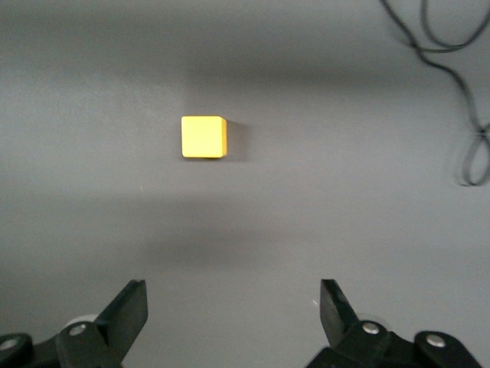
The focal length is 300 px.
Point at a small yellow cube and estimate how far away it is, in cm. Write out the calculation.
Location: (203, 132)
Edges: (204, 116), (204, 157)
Apparent size = 157 − 116 = 41 px
True size ≈ 4.9 cm
Depth = focal length × true size ÷ apparent size = 300 × 4.9 ÷ 41 = 35.9 cm
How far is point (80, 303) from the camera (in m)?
0.465
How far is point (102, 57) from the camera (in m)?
0.407
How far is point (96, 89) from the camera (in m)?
0.414
